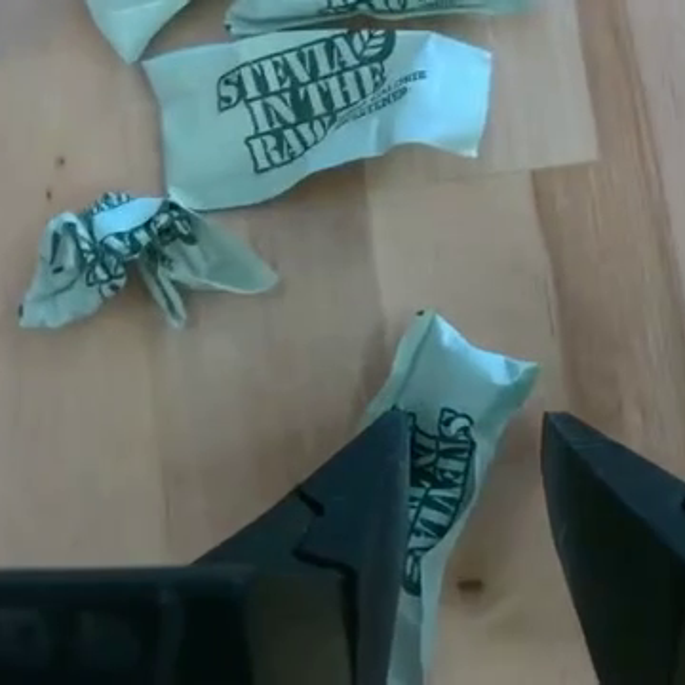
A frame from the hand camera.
**If the small wrapper at (149, 231)'s image x-coordinate (increasing rightward) were mistakenly reported using the pale green-and-white paper wrapper at (288, 103)'s, would the value be too large or too small? Return JSON.**
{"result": "too large"}

**Would a gripper moving from the small wrapper at (149, 231) to the pale green-and-white paper wrapper at (288, 103) need to go leftward in the frame? Return JSON.**
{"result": "no"}

